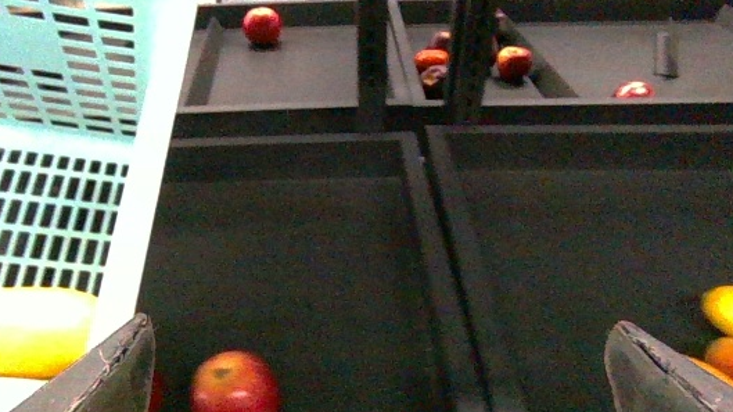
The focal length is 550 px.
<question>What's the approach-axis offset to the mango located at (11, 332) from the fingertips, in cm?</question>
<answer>About 20.0 cm.</answer>
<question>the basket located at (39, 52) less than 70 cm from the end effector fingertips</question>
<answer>Yes.</answer>
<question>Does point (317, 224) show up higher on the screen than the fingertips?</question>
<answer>Yes.</answer>
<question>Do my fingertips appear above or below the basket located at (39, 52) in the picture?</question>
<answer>Below.</answer>
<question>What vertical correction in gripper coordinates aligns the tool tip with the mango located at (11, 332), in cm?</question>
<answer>Down: 18.0 cm.</answer>
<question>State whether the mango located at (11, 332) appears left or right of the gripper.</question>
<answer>Left.</answer>
